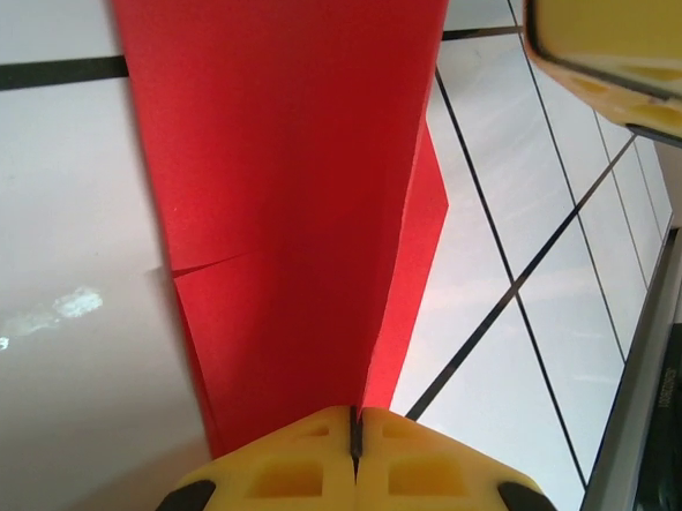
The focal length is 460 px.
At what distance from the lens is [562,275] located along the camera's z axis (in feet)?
0.713

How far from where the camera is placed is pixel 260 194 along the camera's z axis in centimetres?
9.8

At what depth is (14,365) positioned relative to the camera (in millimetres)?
65

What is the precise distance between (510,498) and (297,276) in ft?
0.196

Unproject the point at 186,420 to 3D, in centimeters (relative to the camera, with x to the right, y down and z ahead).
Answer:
(-2.8, 2.9, 8.1)

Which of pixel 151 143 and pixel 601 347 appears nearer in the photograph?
pixel 151 143

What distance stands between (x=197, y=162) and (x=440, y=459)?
69mm

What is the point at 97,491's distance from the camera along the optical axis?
69mm

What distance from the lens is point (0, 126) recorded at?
69 millimetres

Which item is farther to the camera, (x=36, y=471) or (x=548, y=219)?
(x=548, y=219)

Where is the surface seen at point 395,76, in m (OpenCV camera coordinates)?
(0.014, -0.045, 0.114)

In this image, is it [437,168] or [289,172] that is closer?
[289,172]

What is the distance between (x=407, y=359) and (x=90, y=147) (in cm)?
9.1

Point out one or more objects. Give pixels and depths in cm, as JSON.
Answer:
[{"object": "rail", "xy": [652, 366], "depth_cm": 30.7}, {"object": "paper", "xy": [294, 181], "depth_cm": 10.3}]

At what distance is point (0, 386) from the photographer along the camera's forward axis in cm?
6.4

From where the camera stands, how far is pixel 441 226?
14.8 cm

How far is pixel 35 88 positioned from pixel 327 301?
6.7 centimetres

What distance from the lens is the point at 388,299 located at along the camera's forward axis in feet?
0.405
